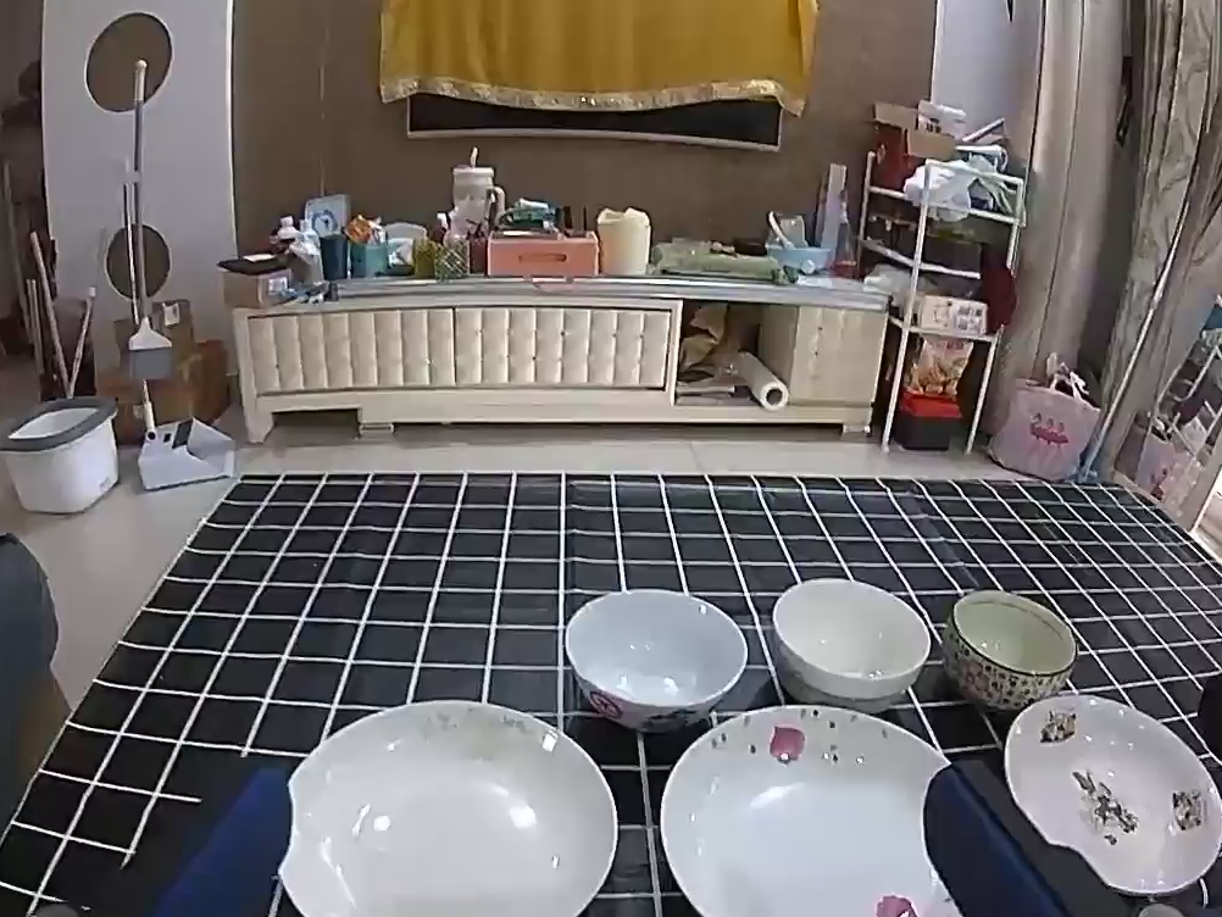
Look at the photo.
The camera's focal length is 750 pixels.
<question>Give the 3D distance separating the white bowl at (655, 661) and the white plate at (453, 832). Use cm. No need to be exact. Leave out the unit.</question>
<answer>17</answer>
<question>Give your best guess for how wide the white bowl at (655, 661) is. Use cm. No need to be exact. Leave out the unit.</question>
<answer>11</answer>
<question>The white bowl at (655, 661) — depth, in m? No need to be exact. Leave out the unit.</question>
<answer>0.48</answer>
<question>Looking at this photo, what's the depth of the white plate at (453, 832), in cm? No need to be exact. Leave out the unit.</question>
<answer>37</answer>
